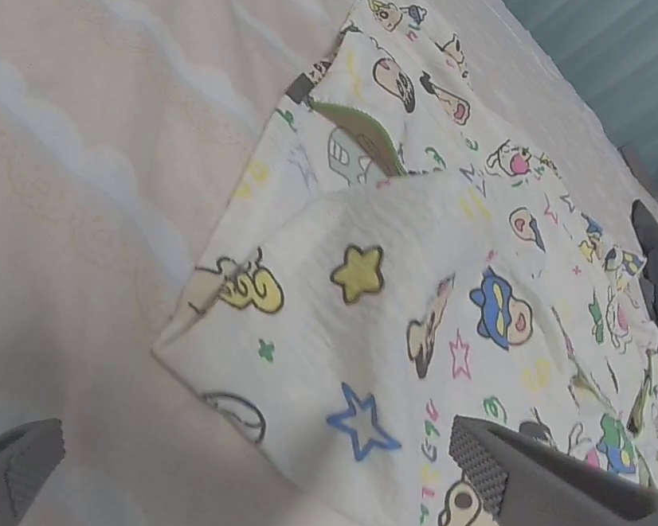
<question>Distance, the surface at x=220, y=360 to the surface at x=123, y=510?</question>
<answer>2.0 in</answer>
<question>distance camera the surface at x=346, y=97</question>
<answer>8.7 in</answer>
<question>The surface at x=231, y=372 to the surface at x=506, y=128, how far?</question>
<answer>14.8 in</answer>
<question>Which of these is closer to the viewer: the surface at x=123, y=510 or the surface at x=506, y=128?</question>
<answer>The surface at x=123, y=510</answer>
